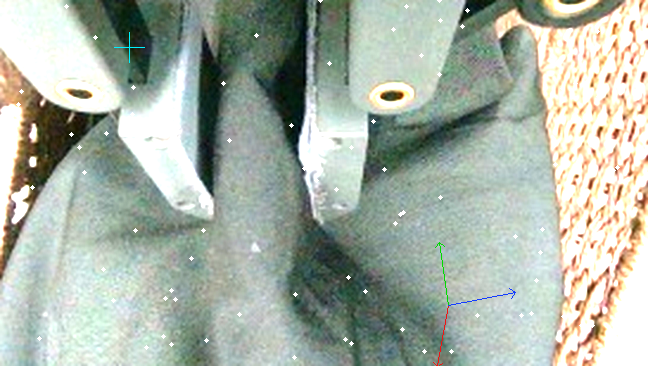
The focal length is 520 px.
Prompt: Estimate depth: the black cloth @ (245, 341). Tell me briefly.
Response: 81 millimetres or so.

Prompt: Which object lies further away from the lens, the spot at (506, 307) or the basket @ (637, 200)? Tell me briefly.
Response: the basket @ (637, 200)

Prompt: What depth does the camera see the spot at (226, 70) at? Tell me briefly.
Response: Depth: 87 millimetres.

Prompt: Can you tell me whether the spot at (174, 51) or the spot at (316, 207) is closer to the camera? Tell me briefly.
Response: The spot at (174, 51) is the nearer one.

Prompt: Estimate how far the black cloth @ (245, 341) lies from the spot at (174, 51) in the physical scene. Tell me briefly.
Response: Close to 46 millimetres.

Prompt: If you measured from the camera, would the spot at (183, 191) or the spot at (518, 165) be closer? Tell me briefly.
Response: I'd say the spot at (183, 191).

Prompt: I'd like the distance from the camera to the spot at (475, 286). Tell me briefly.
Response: I'd say 100 millimetres.

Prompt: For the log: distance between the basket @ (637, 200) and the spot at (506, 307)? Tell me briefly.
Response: About 153 millimetres apart.

